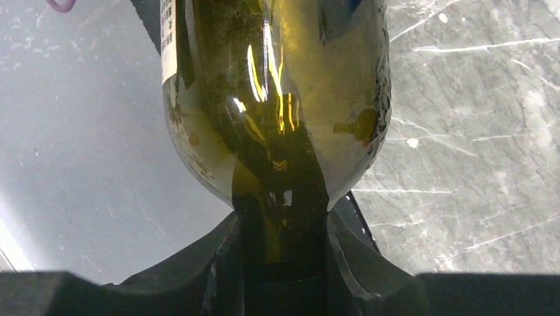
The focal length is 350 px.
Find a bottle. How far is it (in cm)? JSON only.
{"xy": [274, 37], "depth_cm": 8.7}
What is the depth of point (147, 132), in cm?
39.5
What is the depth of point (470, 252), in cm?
33.8
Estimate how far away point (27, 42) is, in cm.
40.4
